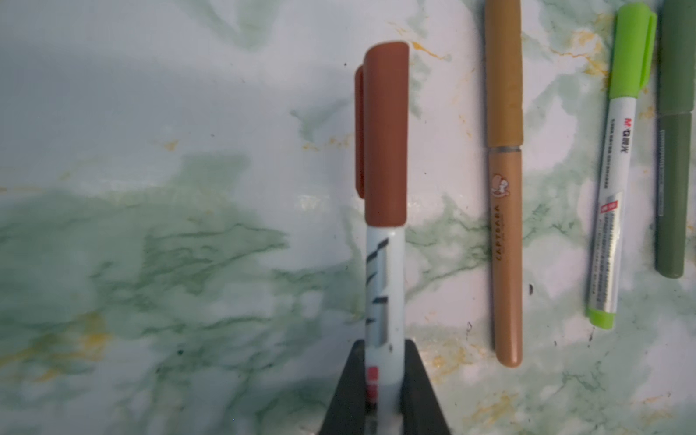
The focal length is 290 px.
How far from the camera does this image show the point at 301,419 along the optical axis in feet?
0.35

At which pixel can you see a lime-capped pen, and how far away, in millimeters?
(613,197), 121 millimeters

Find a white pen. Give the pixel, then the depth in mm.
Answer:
(383, 280), 73 mm

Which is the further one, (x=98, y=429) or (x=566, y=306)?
(x=566, y=306)

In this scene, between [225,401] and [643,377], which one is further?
[643,377]

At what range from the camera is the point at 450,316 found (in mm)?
116

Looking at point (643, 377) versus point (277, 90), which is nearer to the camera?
point (277, 90)

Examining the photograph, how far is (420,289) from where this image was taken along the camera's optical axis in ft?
0.36

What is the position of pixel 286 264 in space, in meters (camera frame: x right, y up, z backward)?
(-0.019, -0.013, -0.099)

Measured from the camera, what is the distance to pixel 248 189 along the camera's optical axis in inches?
3.67

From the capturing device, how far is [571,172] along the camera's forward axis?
12.4cm

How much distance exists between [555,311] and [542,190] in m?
0.05

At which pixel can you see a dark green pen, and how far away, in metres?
(673, 169), 0.130 metres

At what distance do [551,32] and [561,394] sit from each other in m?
0.15

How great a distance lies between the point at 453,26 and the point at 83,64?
11.4 centimetres

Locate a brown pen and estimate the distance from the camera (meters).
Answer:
(506,233), 0.107 meters

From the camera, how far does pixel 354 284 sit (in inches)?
4.12

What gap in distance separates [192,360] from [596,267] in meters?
0.16

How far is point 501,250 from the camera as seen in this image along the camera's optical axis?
0.357 feet

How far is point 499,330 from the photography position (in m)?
0.12

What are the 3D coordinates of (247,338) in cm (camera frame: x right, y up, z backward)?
(-3.0, -3.4, -9.9)
